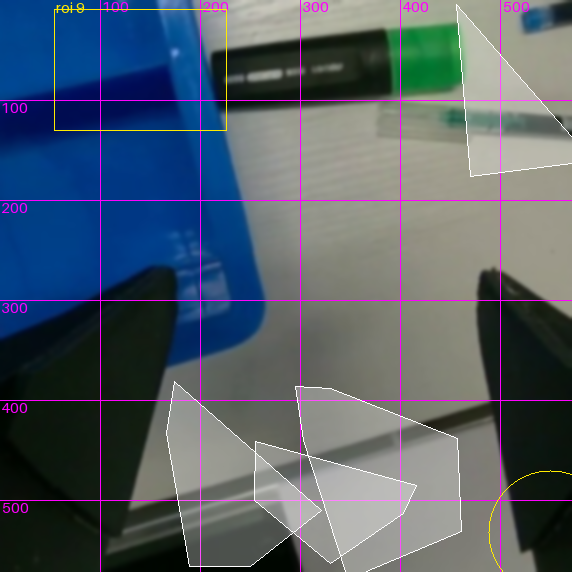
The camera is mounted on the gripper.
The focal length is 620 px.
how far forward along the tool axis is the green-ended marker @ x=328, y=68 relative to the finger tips Around 12.5 cm to go.
